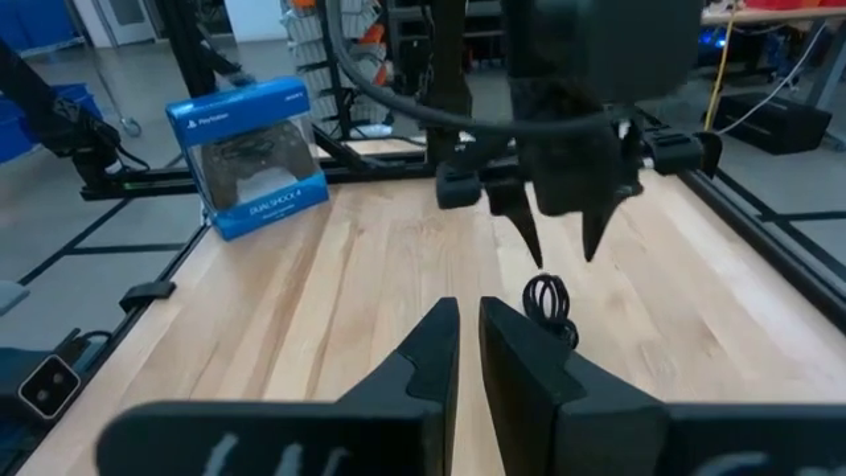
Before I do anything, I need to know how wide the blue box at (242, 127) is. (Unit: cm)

16.6

